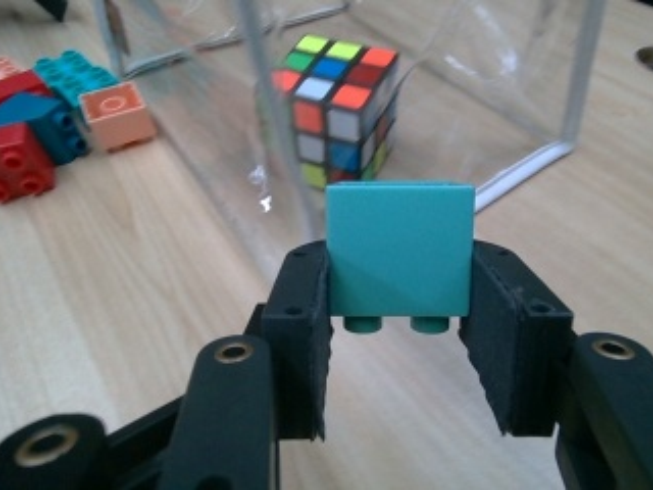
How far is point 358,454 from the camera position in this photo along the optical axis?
16.0cm

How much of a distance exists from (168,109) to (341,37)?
15.2 cm

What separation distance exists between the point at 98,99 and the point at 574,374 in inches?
11.51

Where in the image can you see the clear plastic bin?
[541, 92]

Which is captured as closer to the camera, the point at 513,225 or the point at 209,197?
the point at 513,225

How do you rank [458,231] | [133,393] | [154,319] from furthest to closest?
[154,319], [133,393], [458,231]

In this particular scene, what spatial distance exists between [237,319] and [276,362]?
130 millimetres

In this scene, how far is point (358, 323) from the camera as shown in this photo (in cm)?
9.7

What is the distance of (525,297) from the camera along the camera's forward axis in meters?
0.07

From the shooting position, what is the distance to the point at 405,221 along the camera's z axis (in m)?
0.09

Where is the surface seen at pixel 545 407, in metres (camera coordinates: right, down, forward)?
(0.037, 0.027, 0.071)

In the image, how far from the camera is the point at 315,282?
0.265 ft

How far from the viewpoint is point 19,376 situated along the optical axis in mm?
186

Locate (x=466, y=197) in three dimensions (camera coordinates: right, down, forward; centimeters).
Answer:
(2.9, -1.0, 9.0)

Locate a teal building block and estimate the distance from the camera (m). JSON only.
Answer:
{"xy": [398, 248], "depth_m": 0.093}

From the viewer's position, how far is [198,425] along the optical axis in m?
0.05

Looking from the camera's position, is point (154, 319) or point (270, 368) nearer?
point (270, 368)

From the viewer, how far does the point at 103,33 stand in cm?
29.9

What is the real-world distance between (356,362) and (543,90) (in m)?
0.24
